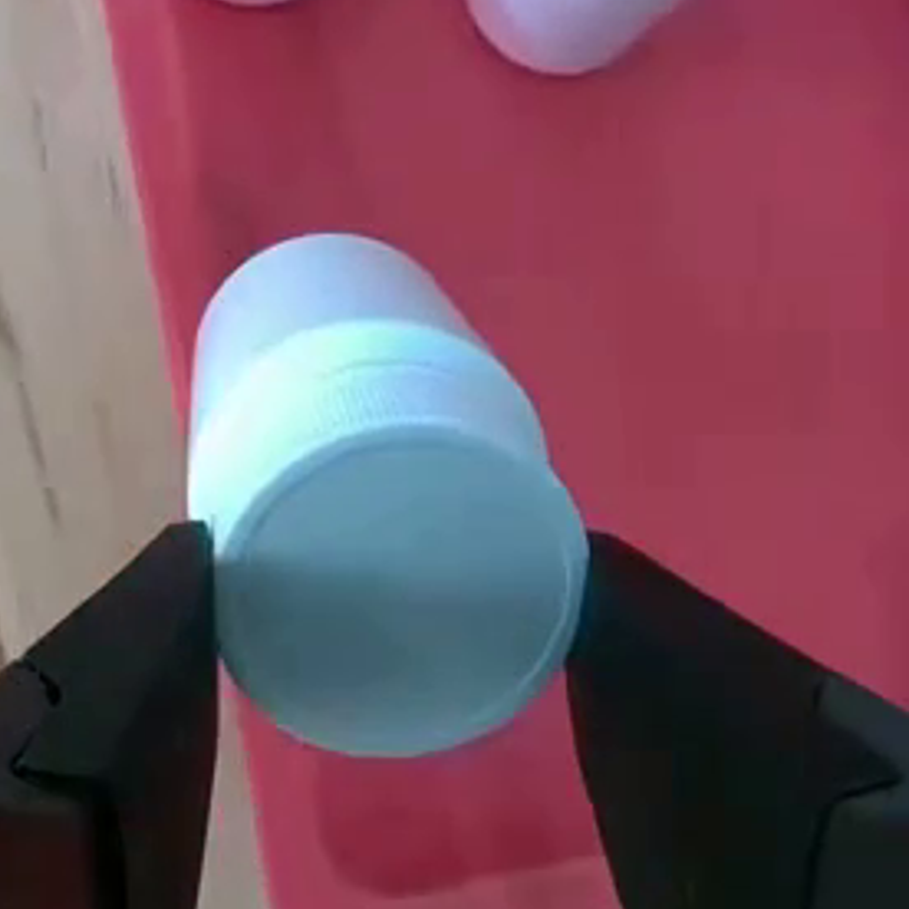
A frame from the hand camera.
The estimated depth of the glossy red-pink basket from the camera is 23 centimetres.
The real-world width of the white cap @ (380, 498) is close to 3 centimetres.
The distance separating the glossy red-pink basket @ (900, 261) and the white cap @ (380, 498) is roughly 19 centimetres.
